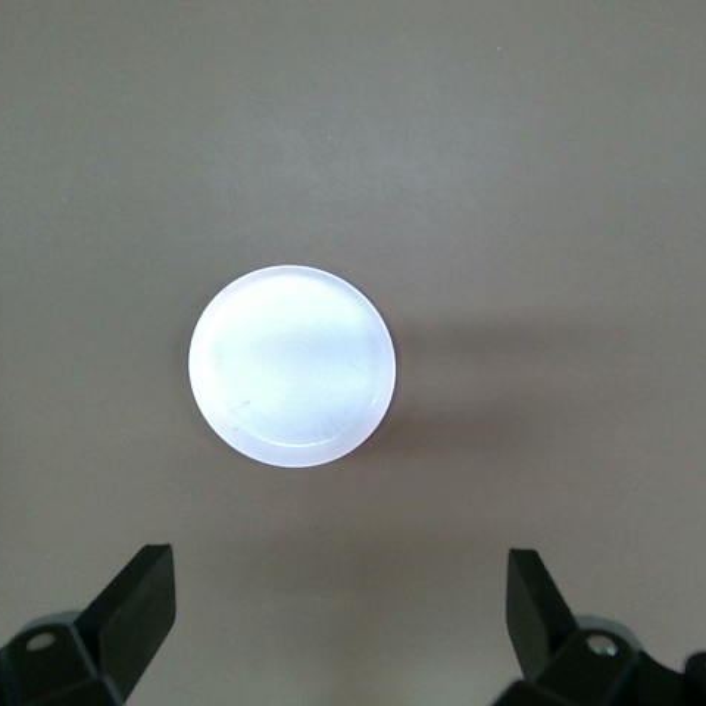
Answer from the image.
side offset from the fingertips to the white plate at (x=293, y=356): 6.8 cm to the left
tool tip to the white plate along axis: 36.4 cm
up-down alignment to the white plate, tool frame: 1.7 cm up
